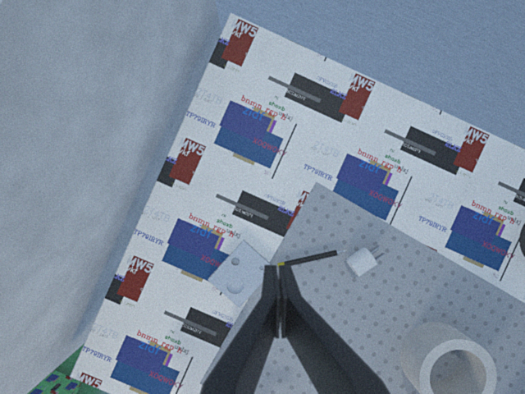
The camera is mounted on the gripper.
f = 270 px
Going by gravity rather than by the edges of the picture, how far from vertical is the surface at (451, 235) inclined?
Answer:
About 90 degrees.
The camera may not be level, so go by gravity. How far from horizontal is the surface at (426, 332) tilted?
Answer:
About 90 degrees.
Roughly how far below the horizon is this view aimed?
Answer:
About 88 degrees.
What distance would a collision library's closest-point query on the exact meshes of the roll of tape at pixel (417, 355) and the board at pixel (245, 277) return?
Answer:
About 222 millimetres.
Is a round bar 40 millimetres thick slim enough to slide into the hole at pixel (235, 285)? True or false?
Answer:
False.
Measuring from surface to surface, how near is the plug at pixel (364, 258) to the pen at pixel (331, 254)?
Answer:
About 9 millimetres.
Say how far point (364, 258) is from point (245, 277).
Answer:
About 168 millimetres.
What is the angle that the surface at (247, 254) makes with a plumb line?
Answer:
About 90 degrees.
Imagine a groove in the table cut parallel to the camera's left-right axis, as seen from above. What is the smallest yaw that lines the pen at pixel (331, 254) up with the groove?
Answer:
About 12 degrees.
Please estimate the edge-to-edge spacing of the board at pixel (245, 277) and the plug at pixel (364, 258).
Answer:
About 103 millimetres.
